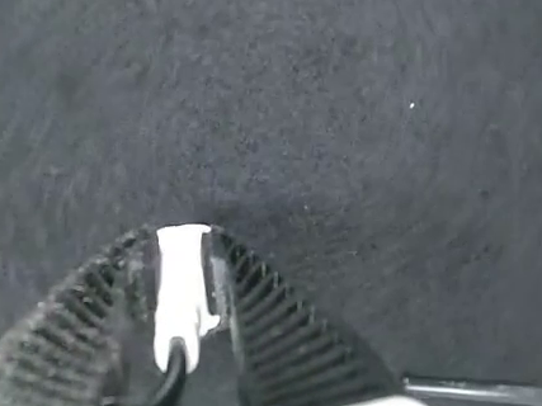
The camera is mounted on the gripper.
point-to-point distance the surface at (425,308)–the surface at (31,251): 0.103 m
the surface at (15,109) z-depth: 0.128 m
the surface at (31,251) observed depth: 0.135 m
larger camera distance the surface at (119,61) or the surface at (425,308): the surface at (425,308)
